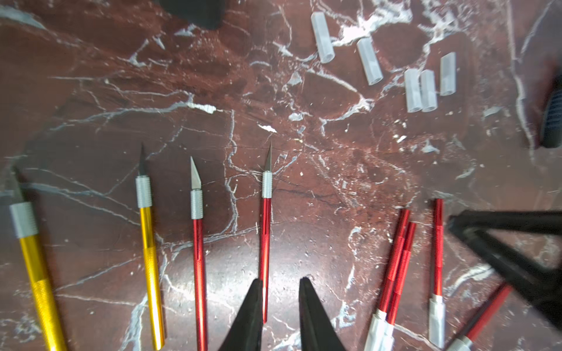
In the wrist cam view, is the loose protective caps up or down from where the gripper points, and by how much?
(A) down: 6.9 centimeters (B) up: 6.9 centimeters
B

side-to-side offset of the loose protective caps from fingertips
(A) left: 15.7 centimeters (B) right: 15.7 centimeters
B

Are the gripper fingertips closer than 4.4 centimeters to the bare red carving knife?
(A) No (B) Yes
A

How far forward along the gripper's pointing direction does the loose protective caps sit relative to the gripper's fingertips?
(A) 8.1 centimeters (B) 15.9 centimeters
B

